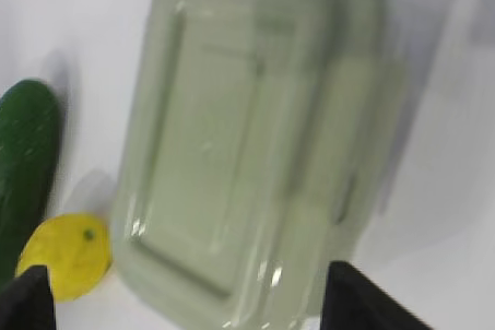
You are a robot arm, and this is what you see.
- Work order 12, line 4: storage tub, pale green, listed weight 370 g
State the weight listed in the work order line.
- The listed weight is 370 g.
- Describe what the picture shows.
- A pale green, rounded box lies on a white surface, with a round yellow object and a long dark green object to its left and dark gripper tips at the bottom edge.
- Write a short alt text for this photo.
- A blurry close-up of a pale green box beside a yellow item and a dark green item on a white surface.
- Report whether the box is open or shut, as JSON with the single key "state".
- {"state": "shut"}
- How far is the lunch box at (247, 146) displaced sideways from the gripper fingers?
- right by 0.9 inches
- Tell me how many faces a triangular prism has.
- A triangular prism has five faces.
